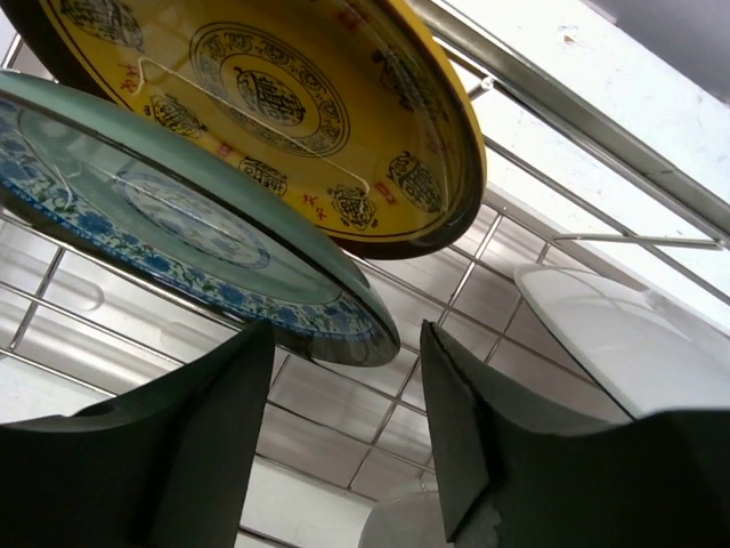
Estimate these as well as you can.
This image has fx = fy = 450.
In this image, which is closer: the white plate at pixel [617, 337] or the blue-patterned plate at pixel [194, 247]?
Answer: white plate
